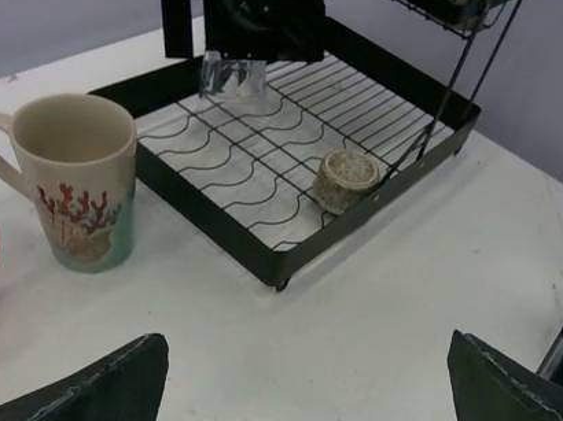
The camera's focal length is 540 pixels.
The real width of the taller patterned mug seen at x=74, y=140 is roughly 14 centimeters.
